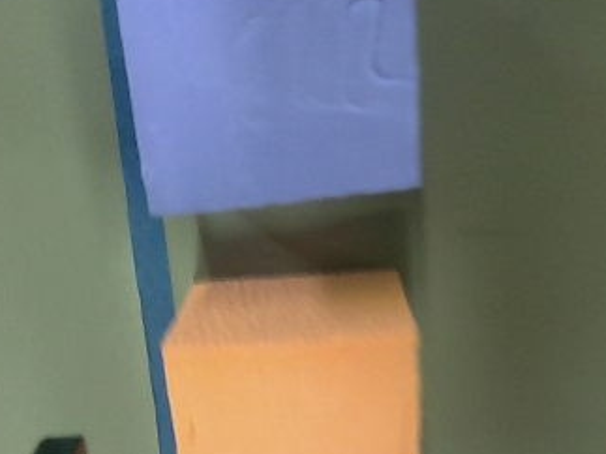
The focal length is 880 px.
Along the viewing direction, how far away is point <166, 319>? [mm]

I'd say 256 millimeters.

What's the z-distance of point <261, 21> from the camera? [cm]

Around 17.9 centimeters.

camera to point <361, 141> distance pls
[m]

The depth is 0.183 meters.

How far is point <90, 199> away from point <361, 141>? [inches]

I'd say 3.9 inches.

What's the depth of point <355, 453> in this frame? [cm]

20.2 centimeters from the camera.

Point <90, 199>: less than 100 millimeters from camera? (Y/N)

N.

